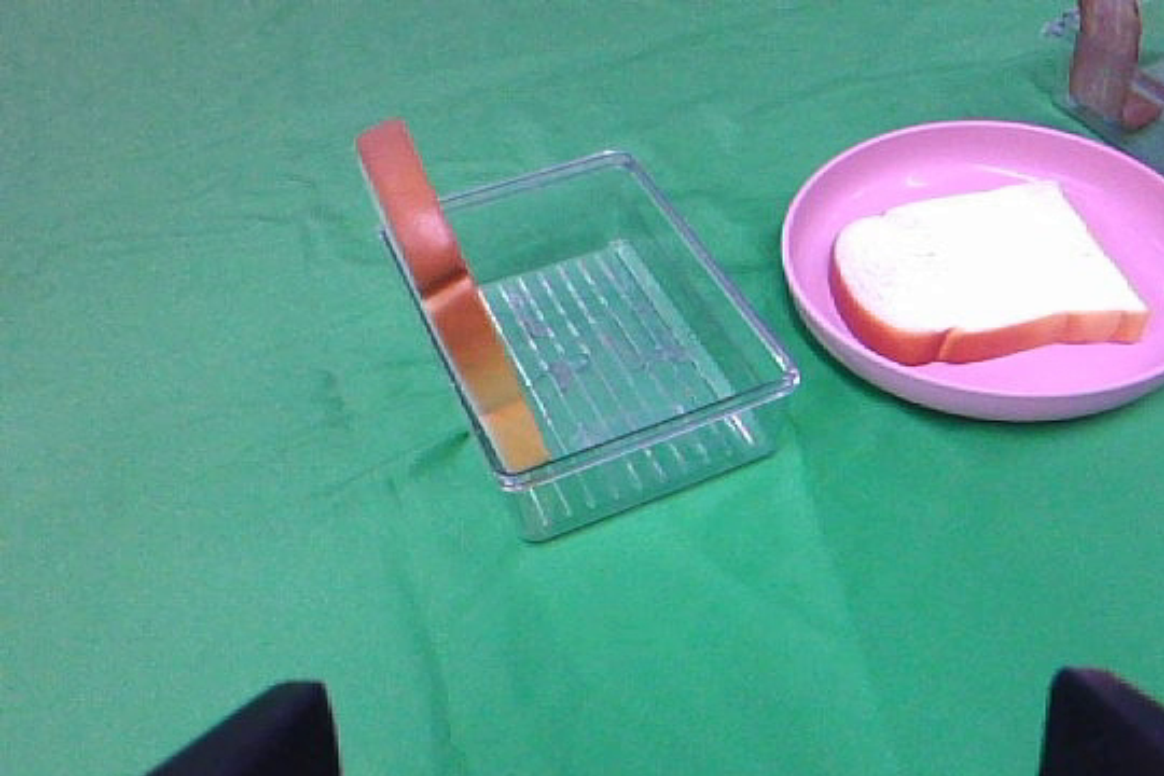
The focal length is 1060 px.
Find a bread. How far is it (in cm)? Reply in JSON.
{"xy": [960, 279], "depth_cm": 51.1}
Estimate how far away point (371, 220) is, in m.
0.59
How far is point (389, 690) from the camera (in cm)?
40.3
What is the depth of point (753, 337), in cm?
46.1
